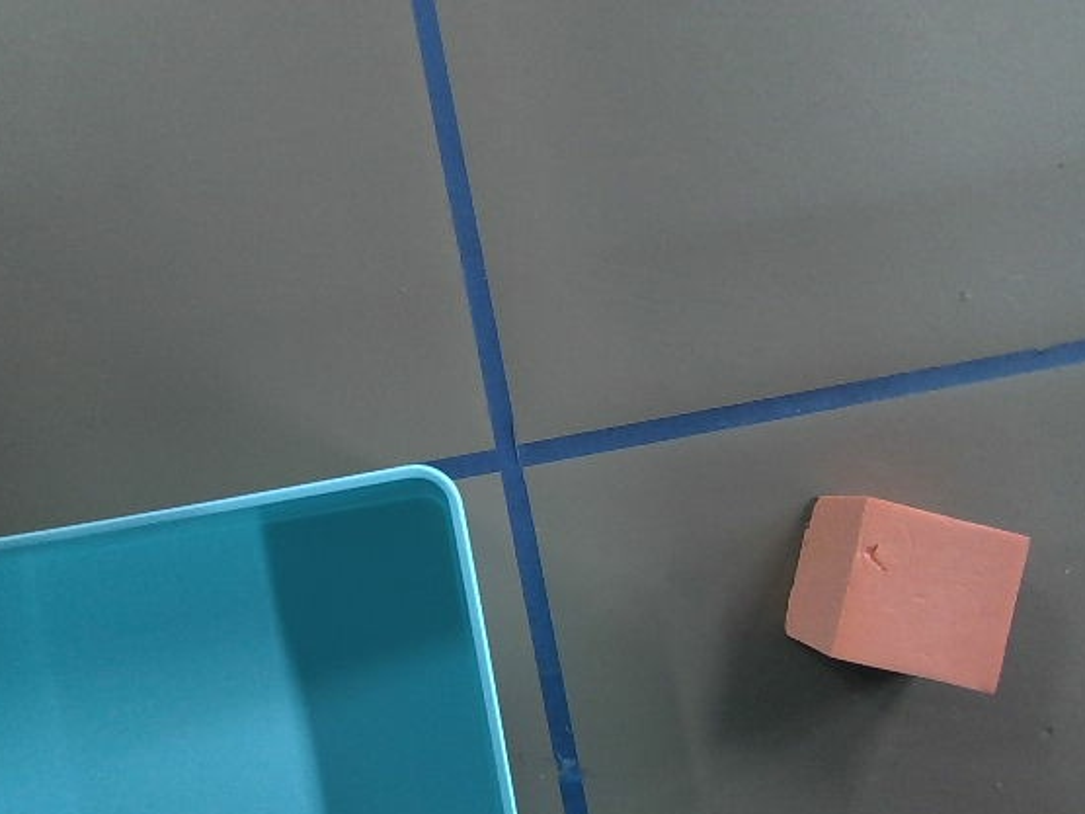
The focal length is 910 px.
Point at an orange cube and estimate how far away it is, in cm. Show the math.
Position in the image: (904, 590)
Edge pixels: (887, 667), (923, 511)
Size in the image = √((923 - 887)² + (667 - 511)²) = 160 px
True size ≈ 5.9 cm
Distance from the camera = focal length · true size / size in the image = 910 · 5.9 / 160 = 33.6 cm
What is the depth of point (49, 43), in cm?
38.7
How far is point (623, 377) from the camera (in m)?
0.391
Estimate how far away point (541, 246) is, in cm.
39.0
